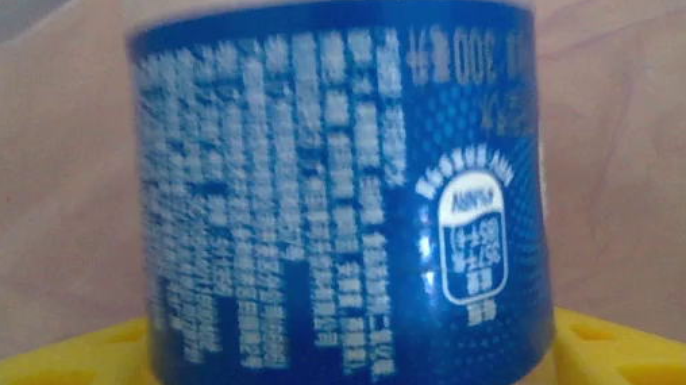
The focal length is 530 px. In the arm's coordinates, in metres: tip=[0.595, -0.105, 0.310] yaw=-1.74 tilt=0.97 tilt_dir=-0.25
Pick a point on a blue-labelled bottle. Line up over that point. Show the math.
Blue-labelled bottle: at (342, 193)
Going straight down, the gripper lands at: (355, 338)
Gap right in the image ≈ -0.007 m
Gap up in the image ≈ 0.008 m
Image right, in the arm's axes = (cos(yaw), sin(yaw)) = (cos(-1.74), sin(-1.74)) = (-0.168, -0.986)
Image up, in the arm's axes = (-sin(yaw), cos(yaw)) = (0.986, -0.168)
Move = gap right * image right + gap up * image up = -0.007 * (-0.168, -0.986) + 0.008 * (0.986, -0.168) = (0.009, 0.006) m
Target = tip + move = (0.595, -0.105) + (0.009, 0.006) = (0.604, -0.099) m
Distance to move = sqrt(0.009^2 + 0.006^2) = 0.011 m
Lined up before moving (within 0.02 m)? 0.011 < 0.02, so yes
